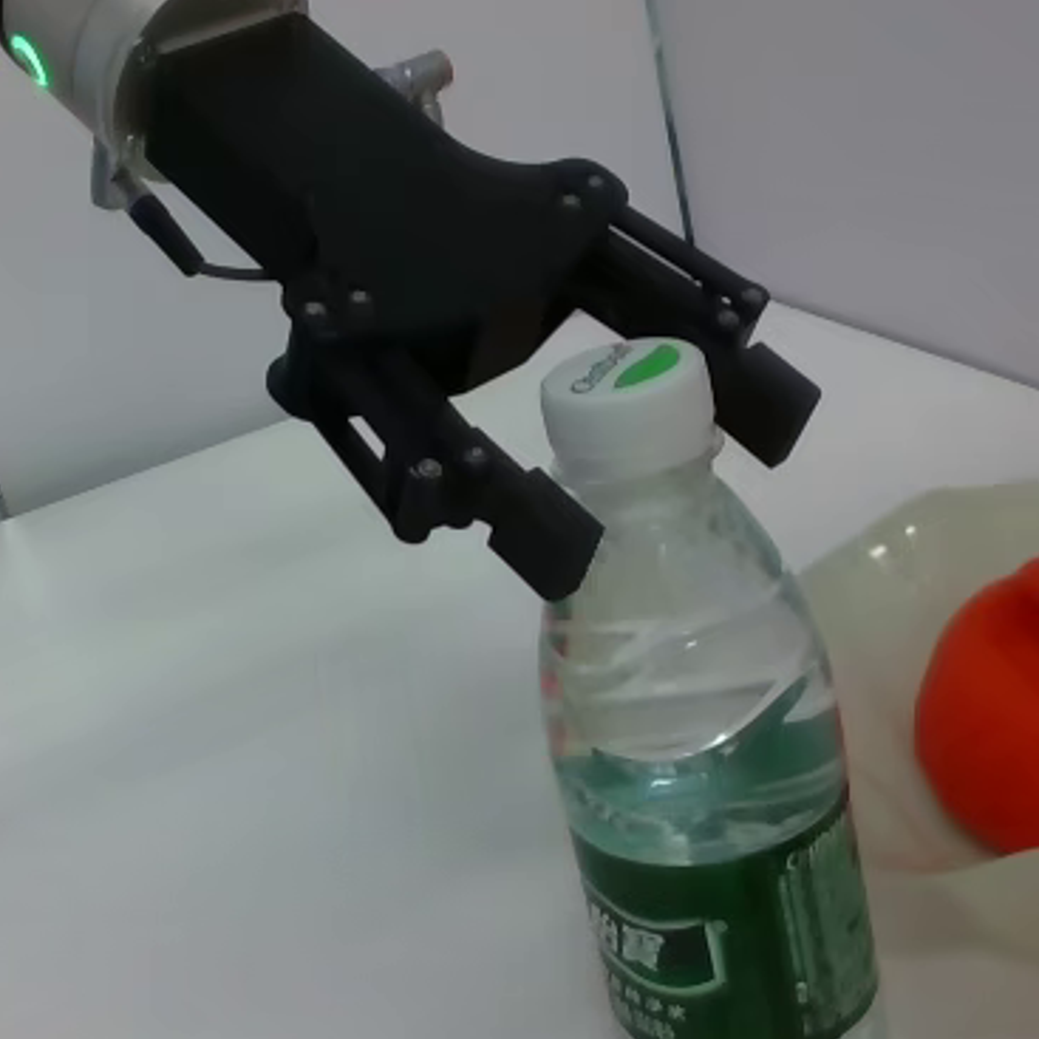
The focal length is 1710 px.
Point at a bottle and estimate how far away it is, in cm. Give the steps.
Position in the image: (695, 728)
Endpoints: (559, 775), (839, 719)
Apparent size = sqrt((839 - 559)^2 + (775 - 719)^2) = 286 px
Actual size: about 5.8 cm
Distance = focal length * actual size / apparent size = 1710 * 5.8 / 286 = 34.7 cm
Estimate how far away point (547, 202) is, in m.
0.351
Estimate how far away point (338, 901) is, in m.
0.507
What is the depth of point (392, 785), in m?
0.556
